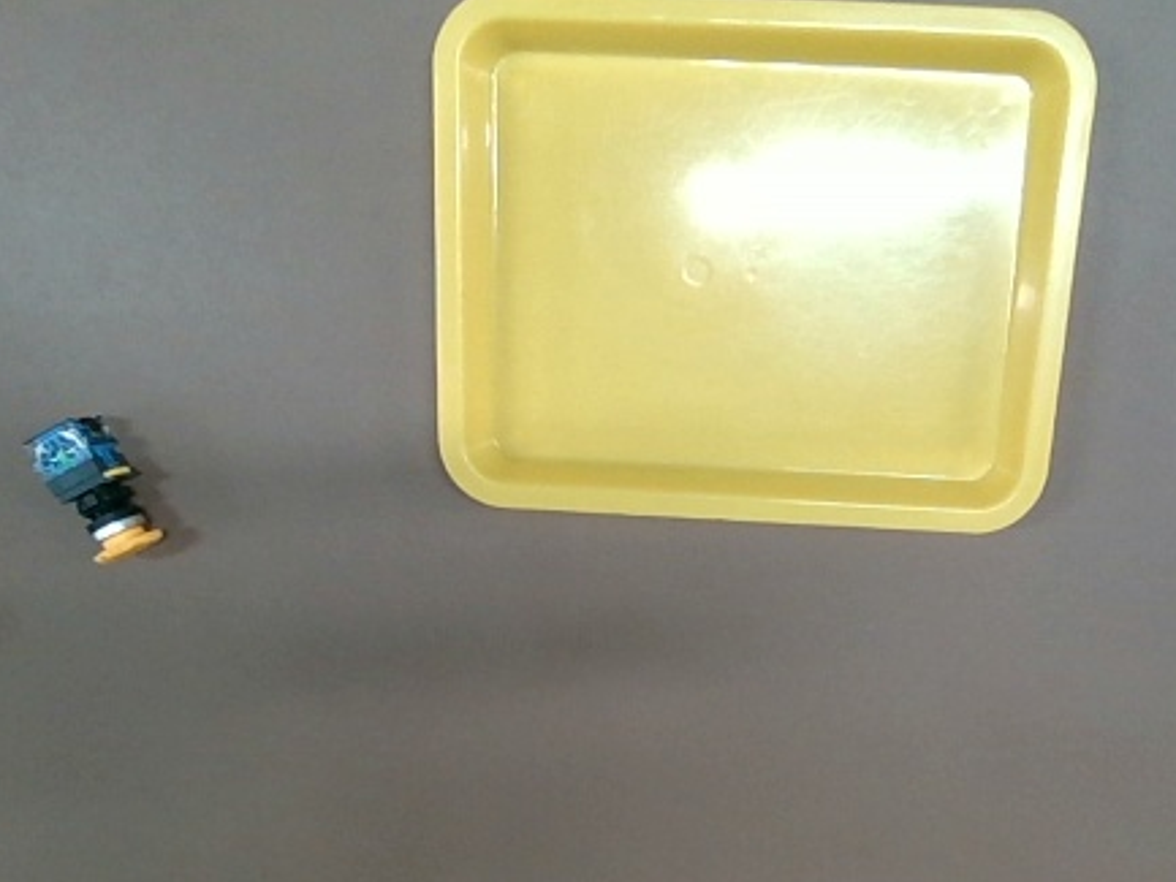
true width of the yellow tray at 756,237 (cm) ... 32.8
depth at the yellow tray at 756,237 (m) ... 0.564
